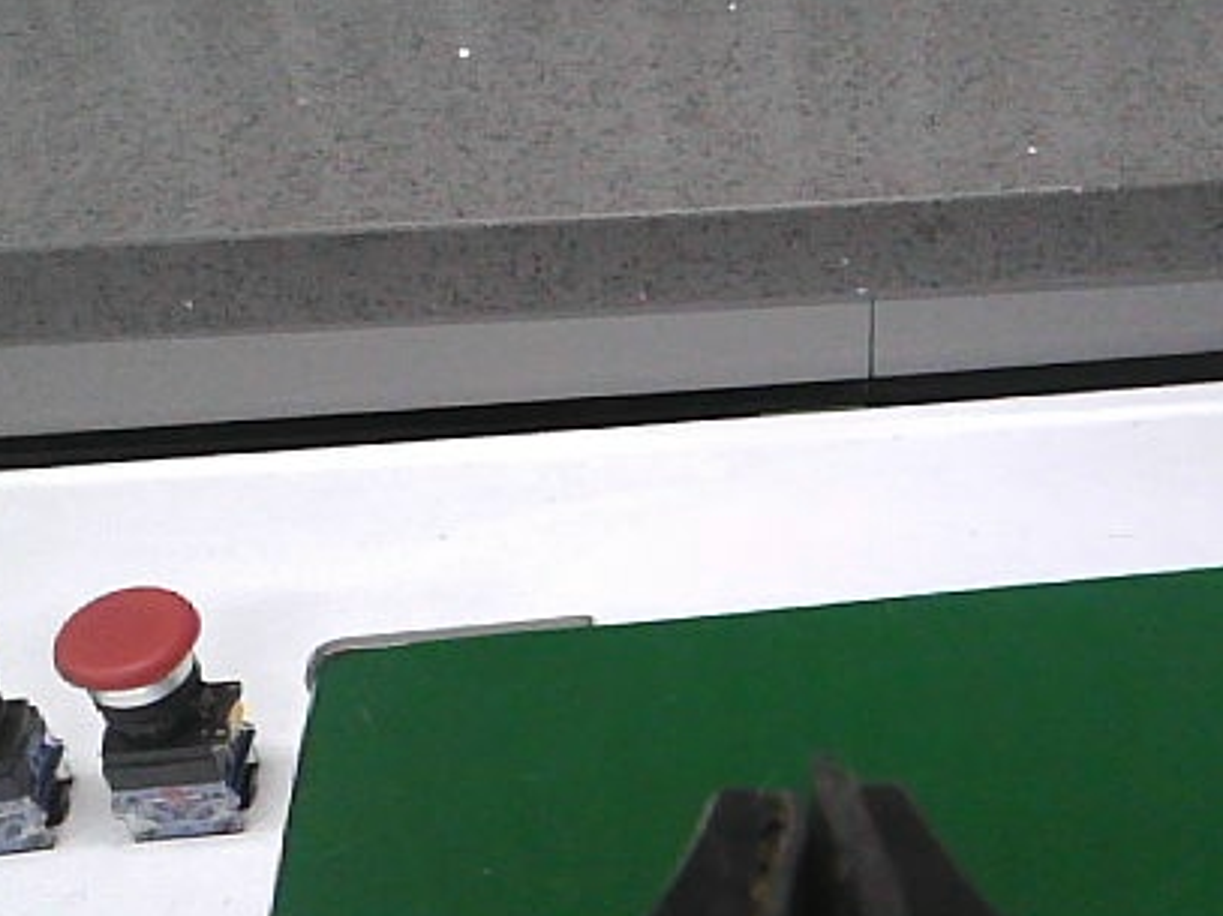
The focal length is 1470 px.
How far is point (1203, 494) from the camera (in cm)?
56.0
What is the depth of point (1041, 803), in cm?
36.7
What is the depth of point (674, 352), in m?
0.591
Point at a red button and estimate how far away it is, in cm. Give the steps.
Position in the image: (130, 635)
Edge pixels: (55, 641), (193, 641)
Apparent span = 193 − 55 = 138 px
Real span ≈ 3.8 cm
Distance = focal length × real span ÷ apparent span = 1470 × 3.8 ÷ 138 = 40.5 cm
